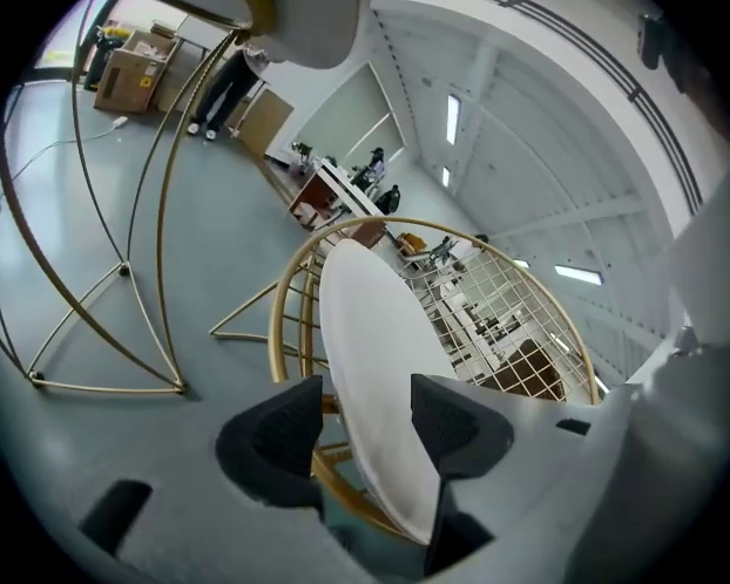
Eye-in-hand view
Measure the spot at pixel (284, 225) to the spot at pixel (311, 196), straight line. I need it in metres. Leave out the unit.
0.44
What's the 3D distance the spot at pixel (448, 154) to the spot at pixel (433, 155)? I need it in metres. Leave out the unit.
1.02
The spot at pixel (311, 196) — depth? I need it in metres. Leave out the unit.
1.31
